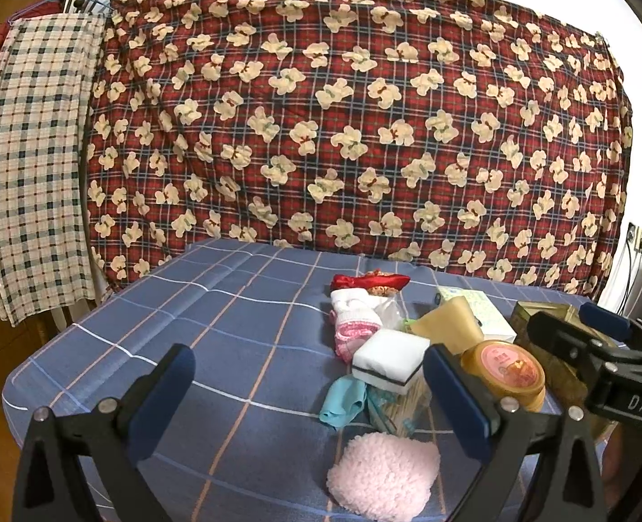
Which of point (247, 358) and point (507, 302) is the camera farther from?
Point (507, 302)

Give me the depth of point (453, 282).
~56.7 centimeters

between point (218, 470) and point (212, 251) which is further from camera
Point (212, 251)

